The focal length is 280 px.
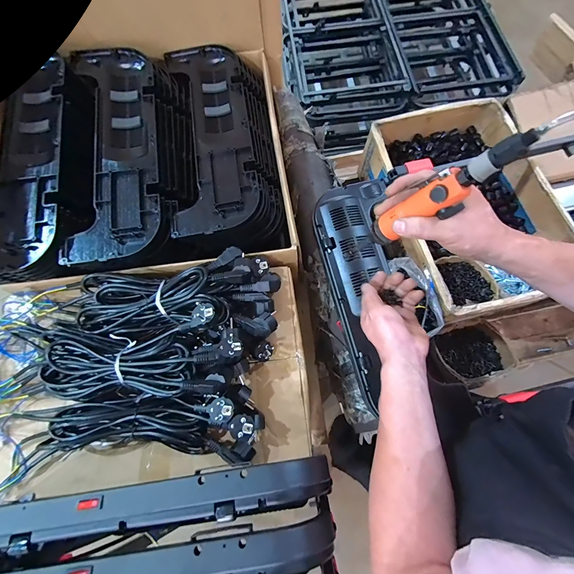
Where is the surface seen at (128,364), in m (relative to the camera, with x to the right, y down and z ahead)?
(-0.243, 0.119, 0.434)

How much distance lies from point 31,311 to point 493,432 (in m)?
0.758

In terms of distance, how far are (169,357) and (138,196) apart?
29.9 centimetres

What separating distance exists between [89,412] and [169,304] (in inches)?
8.13

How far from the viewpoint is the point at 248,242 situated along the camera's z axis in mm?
572

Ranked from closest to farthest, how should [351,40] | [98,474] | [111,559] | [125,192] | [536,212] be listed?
[111,559] → [98,474] → [125,192] → [536,212] → [351,40]

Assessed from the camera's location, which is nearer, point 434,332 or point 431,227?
point 431,227

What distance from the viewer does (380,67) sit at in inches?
63.17

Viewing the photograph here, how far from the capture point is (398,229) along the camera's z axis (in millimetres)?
373

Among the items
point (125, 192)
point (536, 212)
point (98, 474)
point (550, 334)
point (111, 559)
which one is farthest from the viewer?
point (550, 334)

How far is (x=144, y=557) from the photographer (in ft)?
1.043

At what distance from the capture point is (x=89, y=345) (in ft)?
1.502

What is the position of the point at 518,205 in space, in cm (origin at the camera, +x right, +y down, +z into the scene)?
(59.8, -21.1, 73.4)

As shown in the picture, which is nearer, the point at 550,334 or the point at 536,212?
the point at 536,212

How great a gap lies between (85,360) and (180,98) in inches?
23.04

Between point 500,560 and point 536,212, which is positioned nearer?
point 500,560

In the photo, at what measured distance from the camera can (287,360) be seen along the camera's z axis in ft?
1.634

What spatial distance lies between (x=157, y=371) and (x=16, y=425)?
278 mm

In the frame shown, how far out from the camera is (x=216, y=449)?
42.6 centimetres

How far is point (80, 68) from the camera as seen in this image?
23.95 inches

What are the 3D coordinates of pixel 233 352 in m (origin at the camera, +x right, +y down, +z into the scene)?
(-0.079, 0.096, 0.417)

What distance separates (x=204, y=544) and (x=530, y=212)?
0.929 metres

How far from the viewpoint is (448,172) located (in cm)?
31.9
